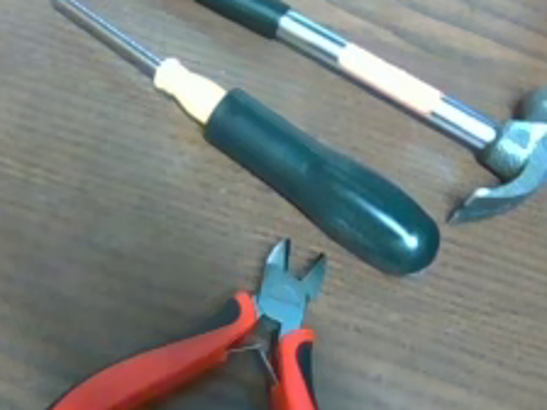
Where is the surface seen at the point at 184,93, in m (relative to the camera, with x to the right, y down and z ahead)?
(-0.028, -0.034, 0.247)

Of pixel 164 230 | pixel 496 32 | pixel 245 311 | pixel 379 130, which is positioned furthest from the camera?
pixel 496 32

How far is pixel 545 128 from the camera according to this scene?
27.1cm

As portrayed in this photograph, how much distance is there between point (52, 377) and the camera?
0.191m

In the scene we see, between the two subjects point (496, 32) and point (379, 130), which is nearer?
point (379, 130)

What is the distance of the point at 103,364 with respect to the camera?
0.647 ft

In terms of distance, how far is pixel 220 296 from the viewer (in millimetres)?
218

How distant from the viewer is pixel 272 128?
0.239 meters

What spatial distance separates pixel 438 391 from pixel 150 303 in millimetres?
82

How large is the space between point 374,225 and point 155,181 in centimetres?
6.5

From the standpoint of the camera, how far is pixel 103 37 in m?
0.262

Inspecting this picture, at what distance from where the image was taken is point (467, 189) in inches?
10.51

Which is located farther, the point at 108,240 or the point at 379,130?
the point at 379,130

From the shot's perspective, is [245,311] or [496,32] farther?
[496,32]

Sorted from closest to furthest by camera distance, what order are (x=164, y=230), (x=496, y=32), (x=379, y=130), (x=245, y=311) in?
(x=245, y=311), (x=164, y=230), (x=379, y=130), (x=496, y=32)

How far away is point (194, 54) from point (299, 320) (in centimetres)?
10.6

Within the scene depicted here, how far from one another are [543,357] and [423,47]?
123mm

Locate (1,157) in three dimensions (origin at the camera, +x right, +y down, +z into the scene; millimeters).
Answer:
(-80, -14, 226)

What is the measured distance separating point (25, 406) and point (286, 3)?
17.8 cm

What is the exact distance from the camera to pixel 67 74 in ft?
0.822

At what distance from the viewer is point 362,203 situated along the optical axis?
22.8cm

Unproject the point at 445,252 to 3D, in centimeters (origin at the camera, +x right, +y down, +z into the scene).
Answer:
(5.1, 1.5, 24.9)

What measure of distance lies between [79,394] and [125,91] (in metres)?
0.109
